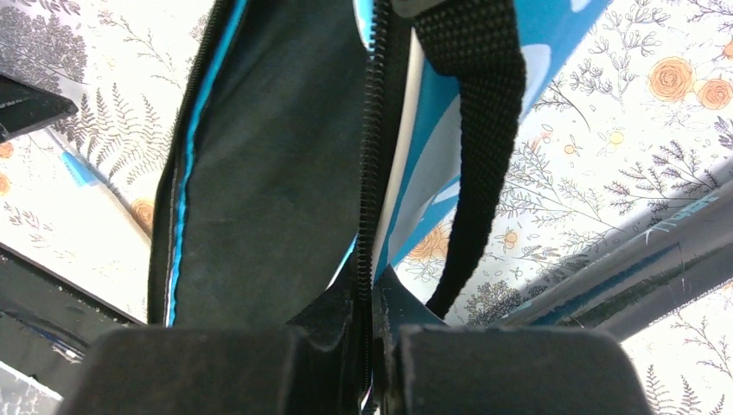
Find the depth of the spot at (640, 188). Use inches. Depth: 13.5 in.
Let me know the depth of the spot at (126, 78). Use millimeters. The spot at (126, 78) sits about 380 mm away.
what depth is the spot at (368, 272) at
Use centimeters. 10.9 cm, roughly.
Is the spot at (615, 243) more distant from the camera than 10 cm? Yep.
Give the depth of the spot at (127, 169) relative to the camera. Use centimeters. Somewhere near 39.3 cm.
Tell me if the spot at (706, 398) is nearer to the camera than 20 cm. Nope.
